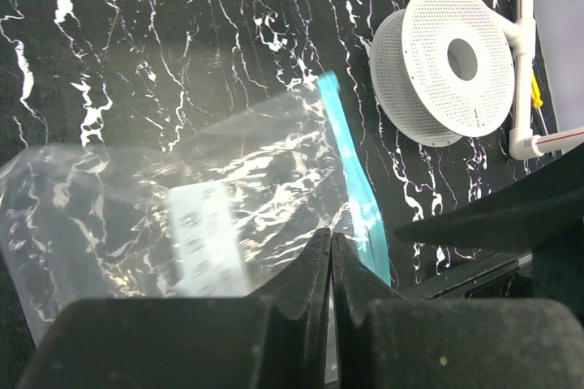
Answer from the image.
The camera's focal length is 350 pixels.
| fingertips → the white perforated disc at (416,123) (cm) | 36.3 |
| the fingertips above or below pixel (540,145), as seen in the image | below |
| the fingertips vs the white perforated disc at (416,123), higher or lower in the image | lower |
